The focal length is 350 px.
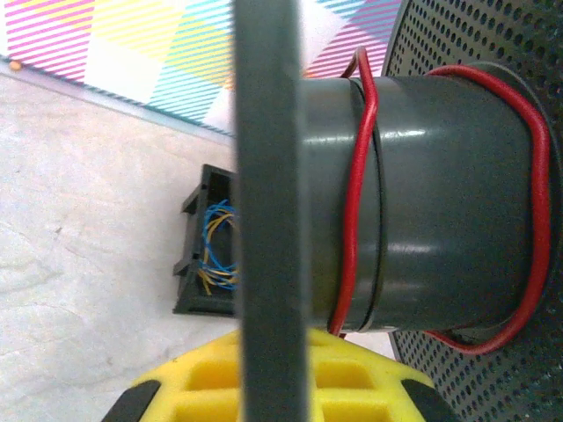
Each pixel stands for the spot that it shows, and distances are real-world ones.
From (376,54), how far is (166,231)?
0.37 metres

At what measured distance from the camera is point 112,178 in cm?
44.9

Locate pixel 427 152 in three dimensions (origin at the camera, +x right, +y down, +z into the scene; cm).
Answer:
(3.7, -1.5, 8.4)

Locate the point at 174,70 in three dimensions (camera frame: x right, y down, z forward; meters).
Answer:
(-0.141, -0.195, 0.474)

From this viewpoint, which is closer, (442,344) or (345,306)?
(345,306)

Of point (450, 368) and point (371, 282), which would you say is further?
point (450, 368)

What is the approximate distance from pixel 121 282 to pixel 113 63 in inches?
11.40

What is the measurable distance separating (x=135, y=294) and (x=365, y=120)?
400mm

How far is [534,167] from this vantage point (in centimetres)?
8.4

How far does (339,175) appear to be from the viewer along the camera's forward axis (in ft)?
0.27

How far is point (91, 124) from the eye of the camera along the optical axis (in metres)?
0.46

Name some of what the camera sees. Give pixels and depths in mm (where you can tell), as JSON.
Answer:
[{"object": "red cable", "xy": [356, 202]}, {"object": "dark grey spool", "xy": [449, 202], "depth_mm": 84}]

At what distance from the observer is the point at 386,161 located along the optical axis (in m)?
0.08

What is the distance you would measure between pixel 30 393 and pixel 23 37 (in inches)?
16.05

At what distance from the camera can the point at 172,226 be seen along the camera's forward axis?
1.539 ft

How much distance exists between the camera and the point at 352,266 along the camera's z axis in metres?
0.08

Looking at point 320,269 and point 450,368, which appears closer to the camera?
point 320,269

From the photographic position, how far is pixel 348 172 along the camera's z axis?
0.08m
